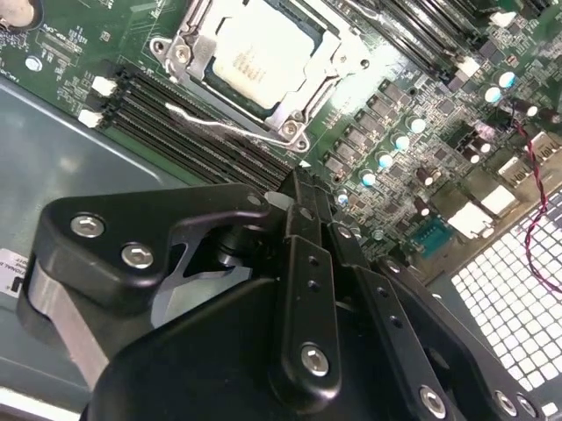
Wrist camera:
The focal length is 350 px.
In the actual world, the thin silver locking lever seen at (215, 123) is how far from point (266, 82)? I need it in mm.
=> 39 mm
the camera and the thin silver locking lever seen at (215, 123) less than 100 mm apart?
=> no
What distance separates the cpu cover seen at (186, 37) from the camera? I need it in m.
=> 0.175 m
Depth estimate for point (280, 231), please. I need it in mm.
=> 113 mm
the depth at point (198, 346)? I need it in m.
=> 0.062 m
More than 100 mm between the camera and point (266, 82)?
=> yes
